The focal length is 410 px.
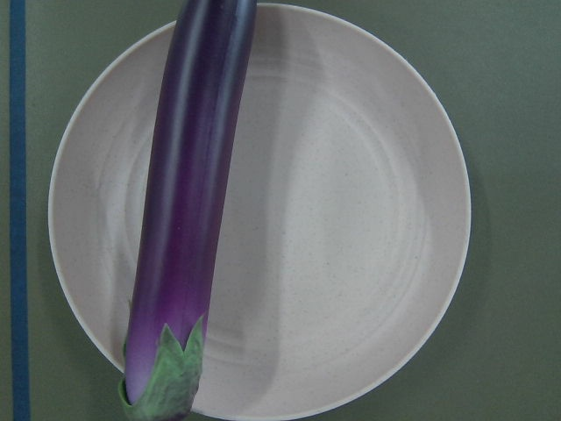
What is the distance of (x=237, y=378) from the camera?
0.742 feet

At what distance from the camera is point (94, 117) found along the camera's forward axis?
9.02 inches

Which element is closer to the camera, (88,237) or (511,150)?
(88,237)

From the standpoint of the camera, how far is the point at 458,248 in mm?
224

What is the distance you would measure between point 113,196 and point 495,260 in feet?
0.765

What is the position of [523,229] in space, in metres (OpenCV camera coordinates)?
(0.149, 0.010, 0.250)

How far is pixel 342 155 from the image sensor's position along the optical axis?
249 mm

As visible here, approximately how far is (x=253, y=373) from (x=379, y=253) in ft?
0.329

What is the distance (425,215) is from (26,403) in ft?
0.845

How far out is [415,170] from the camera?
242 millimetres

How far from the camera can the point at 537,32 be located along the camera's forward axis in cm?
26.3

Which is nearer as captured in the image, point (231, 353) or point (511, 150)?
point (231, 353)

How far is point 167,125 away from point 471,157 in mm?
183

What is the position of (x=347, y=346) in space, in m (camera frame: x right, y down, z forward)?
(0.038, 0.076, 0.232)

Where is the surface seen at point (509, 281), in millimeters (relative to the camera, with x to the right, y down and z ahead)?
(139, 41, 247)

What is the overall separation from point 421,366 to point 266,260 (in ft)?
0.365

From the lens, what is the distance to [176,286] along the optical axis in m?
0.186

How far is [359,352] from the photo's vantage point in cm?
22.9

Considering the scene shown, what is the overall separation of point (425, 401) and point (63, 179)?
9.51 inches

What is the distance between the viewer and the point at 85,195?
0.232 m
